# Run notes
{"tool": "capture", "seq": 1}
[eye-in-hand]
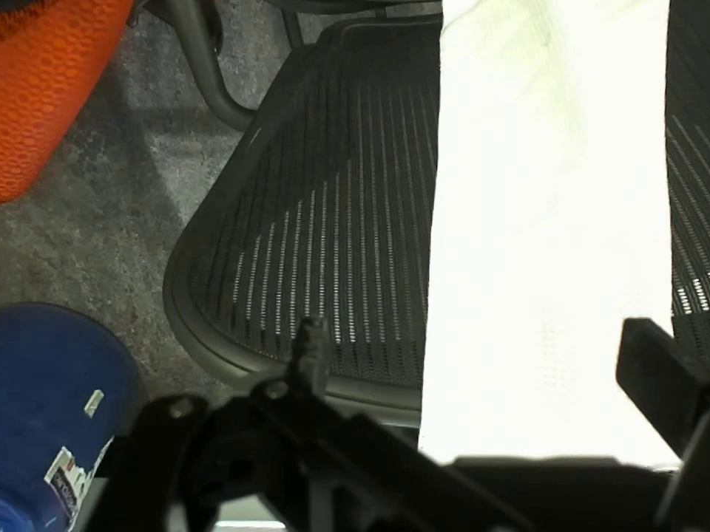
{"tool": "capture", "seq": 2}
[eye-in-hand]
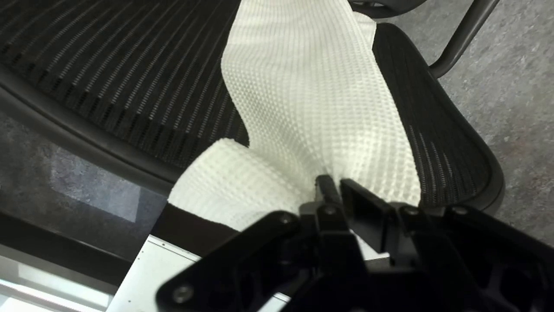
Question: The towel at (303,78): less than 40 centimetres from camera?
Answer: yes

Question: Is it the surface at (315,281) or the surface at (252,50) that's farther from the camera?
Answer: surface at (252,50)

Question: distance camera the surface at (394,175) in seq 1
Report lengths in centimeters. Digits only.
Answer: 45.4

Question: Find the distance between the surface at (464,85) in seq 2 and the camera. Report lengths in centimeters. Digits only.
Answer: 117.0

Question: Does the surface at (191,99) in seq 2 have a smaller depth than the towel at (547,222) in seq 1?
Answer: yes

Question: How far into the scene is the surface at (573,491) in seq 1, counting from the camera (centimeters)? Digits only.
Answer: 8.9

